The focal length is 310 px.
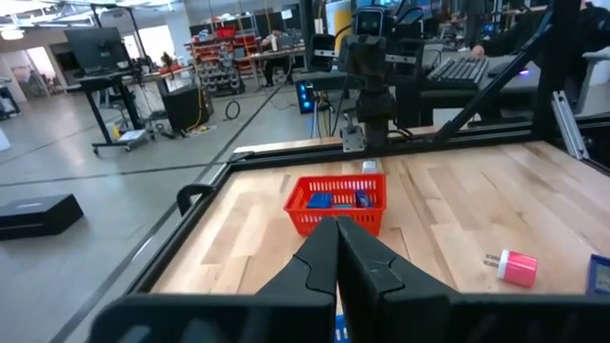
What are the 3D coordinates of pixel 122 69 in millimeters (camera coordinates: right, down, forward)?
(-2119, -1204, 3497)

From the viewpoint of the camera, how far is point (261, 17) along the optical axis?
4.913 m

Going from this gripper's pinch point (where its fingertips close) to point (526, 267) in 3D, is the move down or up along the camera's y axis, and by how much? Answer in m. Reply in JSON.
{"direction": "down", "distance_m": 0.084}

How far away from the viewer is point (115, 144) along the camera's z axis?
12.396 ft

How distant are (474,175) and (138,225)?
2296 millimetres

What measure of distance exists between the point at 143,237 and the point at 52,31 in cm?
439.7

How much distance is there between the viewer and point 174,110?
3.929 m

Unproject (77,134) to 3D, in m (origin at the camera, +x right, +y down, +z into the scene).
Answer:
(-3.652, -0.626, 4.846)

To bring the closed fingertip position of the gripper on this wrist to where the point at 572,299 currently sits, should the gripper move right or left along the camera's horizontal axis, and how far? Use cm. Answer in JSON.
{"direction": "right", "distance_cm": 2.1}

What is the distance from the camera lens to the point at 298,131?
11.488 ft

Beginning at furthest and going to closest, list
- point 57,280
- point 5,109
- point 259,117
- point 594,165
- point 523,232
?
1. point 5,109
2. point 259,117
3. point 57,280
4. point 594,165
5. point 523,232

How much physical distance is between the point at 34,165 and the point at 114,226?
8.488 feet

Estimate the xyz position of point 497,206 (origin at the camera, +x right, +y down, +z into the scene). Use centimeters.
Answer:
(30.0, 5.1, 48.5)

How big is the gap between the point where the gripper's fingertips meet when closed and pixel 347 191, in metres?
0.436

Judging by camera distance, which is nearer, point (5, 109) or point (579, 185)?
point (579, 185)

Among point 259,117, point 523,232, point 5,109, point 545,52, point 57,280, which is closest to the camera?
point 523,232

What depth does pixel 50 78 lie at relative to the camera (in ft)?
15.413

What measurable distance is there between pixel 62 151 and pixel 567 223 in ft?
17.540

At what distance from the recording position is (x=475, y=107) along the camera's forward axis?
26.81 inches

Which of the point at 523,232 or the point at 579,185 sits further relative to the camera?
the point at 579,185

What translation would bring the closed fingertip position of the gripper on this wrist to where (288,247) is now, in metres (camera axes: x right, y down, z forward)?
(-0.040, 0.093, 0.364)

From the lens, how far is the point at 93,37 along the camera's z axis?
3234 millimetres

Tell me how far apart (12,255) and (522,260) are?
2.913 metres

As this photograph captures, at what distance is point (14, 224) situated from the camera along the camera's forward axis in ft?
7.470

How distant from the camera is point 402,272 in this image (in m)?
0.066

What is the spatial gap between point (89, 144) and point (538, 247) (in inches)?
204.10

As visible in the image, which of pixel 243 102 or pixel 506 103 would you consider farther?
pixel 243 102
